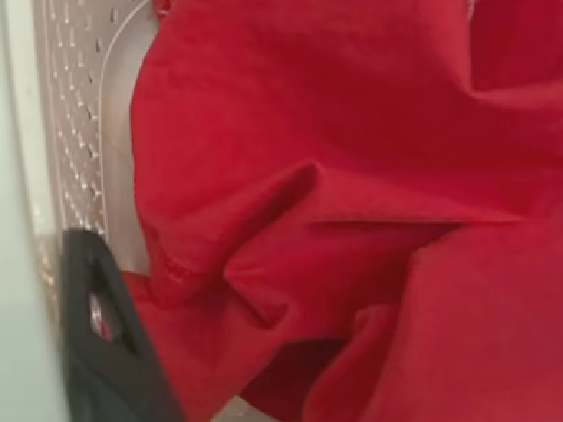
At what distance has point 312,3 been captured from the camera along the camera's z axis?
162mm

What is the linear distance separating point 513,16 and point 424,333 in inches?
2.89

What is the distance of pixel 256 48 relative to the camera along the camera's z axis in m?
0.168

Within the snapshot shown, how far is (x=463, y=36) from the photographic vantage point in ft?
0.517

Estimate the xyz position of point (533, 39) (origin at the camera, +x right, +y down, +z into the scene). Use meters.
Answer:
(0.049, -0.035, 0.170)

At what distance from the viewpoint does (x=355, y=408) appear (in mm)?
138

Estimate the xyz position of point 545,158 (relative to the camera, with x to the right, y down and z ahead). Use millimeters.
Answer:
(50, -10, 166)

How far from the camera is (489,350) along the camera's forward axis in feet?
0.491

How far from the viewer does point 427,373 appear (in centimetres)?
14.1

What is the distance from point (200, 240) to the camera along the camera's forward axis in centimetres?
16.2

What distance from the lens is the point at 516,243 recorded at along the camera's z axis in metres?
0.168

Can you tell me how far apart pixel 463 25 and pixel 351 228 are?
1.78 inches

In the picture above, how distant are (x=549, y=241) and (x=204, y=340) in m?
0.073

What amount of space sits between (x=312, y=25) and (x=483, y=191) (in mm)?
50

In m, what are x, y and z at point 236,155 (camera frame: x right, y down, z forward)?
(-0.010, -0.013, 0.169)

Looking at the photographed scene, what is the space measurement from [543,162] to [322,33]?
0.167ft

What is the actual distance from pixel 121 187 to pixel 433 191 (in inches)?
2.83

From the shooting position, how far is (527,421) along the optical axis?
0.474 ft
